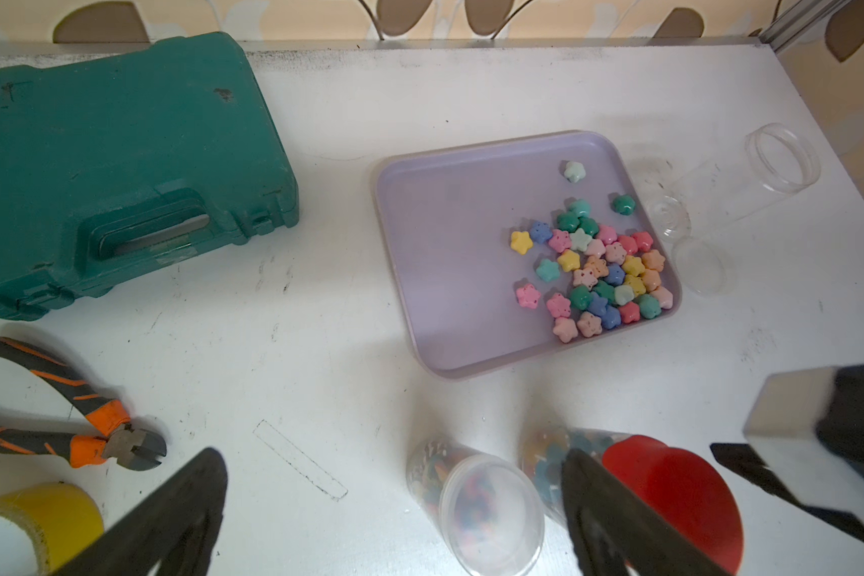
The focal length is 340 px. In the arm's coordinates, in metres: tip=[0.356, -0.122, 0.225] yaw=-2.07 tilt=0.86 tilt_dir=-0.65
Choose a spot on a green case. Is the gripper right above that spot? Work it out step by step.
Green case: at (115, 165)
Going straight down, the gripper lands at: (352, 435)
Error right in the picture ≈ -0.200 m
Error up in the picture ≈ 0.188 m
Picture right, in the arm's axes = (cos(yaw), sin(yaw)) = (cos(-2.07), sin(-2.07)) = (-0.479, -0.878)
Picture up, in the arm's axes = (-sin(yaw), cos(yaw)) = (0.878, -0.479)
Move = error right × picture right + error up × picture up = -0.200 × (-0.479, -0.878) + 0.188 × (0.878, -0.479) = (0.261, 0.086) m
Target = tip + move = (0.356, -0.122) + (0.261, 0.086) = (0.617, -0.036) m
Length of the move = √(0.261² + 0.086²) = 0.275 m
Lined up (within 0.02 m)? 0.275 ≥ 0.02, so no
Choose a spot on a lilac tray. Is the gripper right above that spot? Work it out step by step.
Lilac tray: at (454, 198)
Going straight down, the gripper lands at: (352, 435)
Error right in the picture ≈ 0.100 m
Error up in the picture ≈ 0.221 m
Picture right, in the arm's axes = (cos(yaw), sin(yaw)) = (cos(-2.07), sin(-2.07)) = (-0.479, -0.878)
Picture up, in the arm's axes = (-sin(yaw), cos(yaw)) = (0.878, -0.479)
Move = error right × picture right + error up × picture up = 0.100 × (-0.479, -0.878) + 0.221 × (0.878, -0.479) = (0.146, -0.194) m
Target = tip + move = (0.356, -0.122) + (0.146, -0.194) = (0.502, -0.316) m
Length of the move = √(0.146² + (-0.194)²) = 0.243 m
Lined up (within 0.02 m)? 0.243 ≥ 0.02, so no
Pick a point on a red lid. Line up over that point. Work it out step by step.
Red lid: at (673, 480)
Going straight down, the gripper lands at: (352, 435)
Error right in the picture ≈ 0.171 m
Error up in the picture ≈ -0.019 m
Picture right, in the arm's axes = (cos(yaw), sin(yaw)) = (cos(-2.07), sin(-2.07)) = (-0.479, -0.878)
Picture up, in the arm's axes = (-sin(yaw), cos(yaw)) = (0.878, -0.479)
Move = error right × picture right + error up × picture up = 0.171 × (-0.479, -0.878) + (-0.019) × (0.878, -0.479) = (-0.099, -0.141) m
Target = tip + move = (0.356, -0.122) + (-0.099, -0.141) = (0.257, -0.263) m
Length of the move = √((-0.099)² + (-0.141)²) = 0.172 m
Lined up already (within 0.02 m)? 0.172 ≥ 0.02, so no
